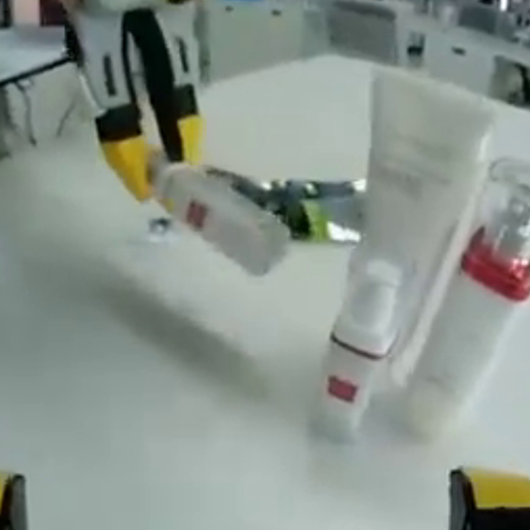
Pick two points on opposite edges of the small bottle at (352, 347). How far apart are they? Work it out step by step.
Physical span ≈ 2.6 cm
Endpoints: (331, 339), (384, 359)
Apparent span = √((384 - 331)² + (359 - 339)²) = 57 px
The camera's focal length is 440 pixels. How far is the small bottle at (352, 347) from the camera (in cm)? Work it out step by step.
Distance = focal length × physical span / apparent span = 440 × 2.6 / 57 = 20.1 cm
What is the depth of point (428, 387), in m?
0.222
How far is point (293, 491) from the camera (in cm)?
22.3
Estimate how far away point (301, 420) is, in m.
0.258
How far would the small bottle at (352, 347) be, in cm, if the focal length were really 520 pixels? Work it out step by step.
Distance = focal length × physical span / apparent span = 520 × 2.6 / 57 = 23.7 cm
